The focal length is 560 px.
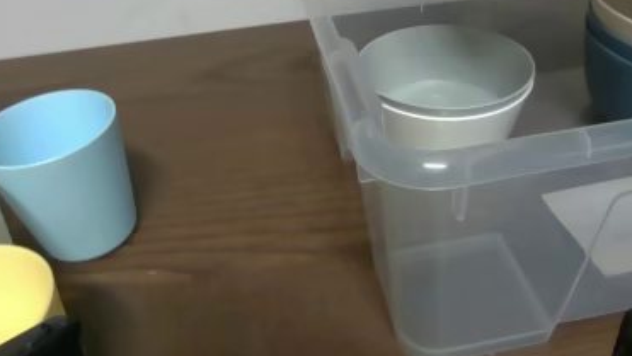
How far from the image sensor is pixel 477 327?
0.256 metres

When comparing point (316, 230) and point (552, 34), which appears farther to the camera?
point (552, 34)

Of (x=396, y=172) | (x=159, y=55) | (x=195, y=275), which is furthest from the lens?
(x=159, y=55)

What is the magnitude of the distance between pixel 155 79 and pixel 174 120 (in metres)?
0.079

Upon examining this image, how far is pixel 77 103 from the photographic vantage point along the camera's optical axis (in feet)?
1.112

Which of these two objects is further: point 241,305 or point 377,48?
point 377,48

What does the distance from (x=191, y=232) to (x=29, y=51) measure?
359mm

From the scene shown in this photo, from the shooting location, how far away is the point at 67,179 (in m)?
0.297

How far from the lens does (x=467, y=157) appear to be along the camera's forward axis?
180 millimetres

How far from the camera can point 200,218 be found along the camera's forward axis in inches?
14.51

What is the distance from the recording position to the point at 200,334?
298 millimetres

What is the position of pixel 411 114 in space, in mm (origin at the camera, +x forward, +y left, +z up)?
(333, -58, 38)

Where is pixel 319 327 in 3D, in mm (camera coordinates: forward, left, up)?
(294, -2, -78)

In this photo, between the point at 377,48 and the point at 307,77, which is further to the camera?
the point at 307,77

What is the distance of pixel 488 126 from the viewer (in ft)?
1.108

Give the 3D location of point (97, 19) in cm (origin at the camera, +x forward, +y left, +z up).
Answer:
(57.2, 22.6, 16.5)

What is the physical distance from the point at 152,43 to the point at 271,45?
0.131 m

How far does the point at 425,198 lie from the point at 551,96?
29.5 cm

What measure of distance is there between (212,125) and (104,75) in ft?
0.509

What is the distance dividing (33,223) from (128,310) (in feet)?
0.240

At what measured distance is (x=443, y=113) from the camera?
0.330 m

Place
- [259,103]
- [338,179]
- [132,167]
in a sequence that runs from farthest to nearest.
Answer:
[259,103] → [132,167] → [338,179]

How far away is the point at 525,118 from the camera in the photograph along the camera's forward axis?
0.415 m
